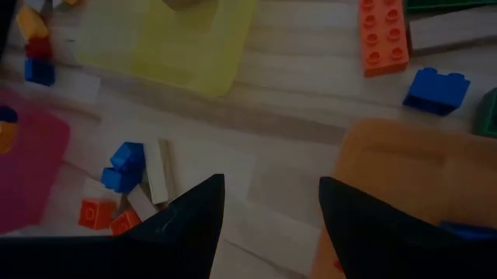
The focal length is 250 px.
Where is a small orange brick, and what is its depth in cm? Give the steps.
Pixel: (97, 210)
Edge pixels: (80, 211), (112, 216)
Size in the image = sqrt((112 - 80)**2 + (216 - 211)**2) = 32 px
Physical size ~ 3.9 cm
Depth = focal length * physical size / size in the image = 250 * 3.9 / 32 = 30.5 cm
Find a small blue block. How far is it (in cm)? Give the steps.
Pixel: (437, 90)
Edge pixels: (431, 112), (441, 75)
Size in the image = sqrt((441 - 431)**2 + (112 - 75)**2) = 38 px
Physical size ~ 2.9 cm
Depth = focal length * physical size / size in the image = 250 * 2.9 / 38 = 19.1 cm
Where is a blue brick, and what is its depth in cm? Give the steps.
Pixel: (119, 181)
Edge pixels: (101, 178), (137, 183)
Size in the image = sqrt((137 - 101)**2 + (183 - 178)**2) = 36 px
Physical size ~ 4.1 cm
Depth = focal length * physical size / size in the image = 250 * 4.1 / 36 = 28.5 cm
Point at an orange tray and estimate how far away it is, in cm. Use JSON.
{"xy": [425, 167], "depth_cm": 19.9}
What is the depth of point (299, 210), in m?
0.23
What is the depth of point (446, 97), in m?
0.17
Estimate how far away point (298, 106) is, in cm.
24.7
